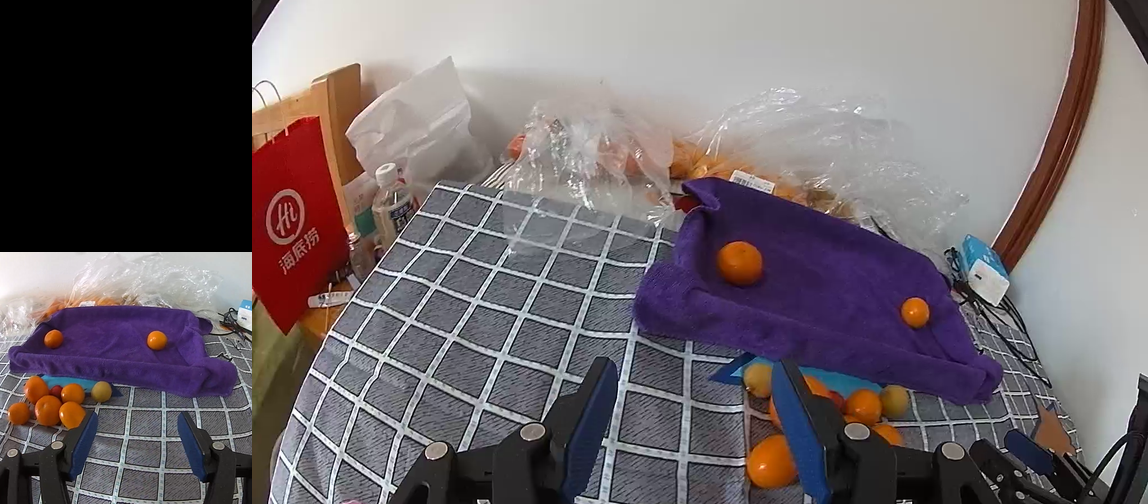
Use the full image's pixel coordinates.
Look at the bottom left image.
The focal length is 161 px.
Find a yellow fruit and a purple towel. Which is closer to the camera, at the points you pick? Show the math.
Yellow fruit: pixel (102, 391), depth ≈ 20.0 cm
Purple towel: pixel (114, 344), depth ≈ 29.6 cm
Compare the depths: 20.0 < 29.6
Closer to the camera: yellow fruit
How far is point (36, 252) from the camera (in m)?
0.36
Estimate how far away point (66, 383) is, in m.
0.23
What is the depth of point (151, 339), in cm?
26.8
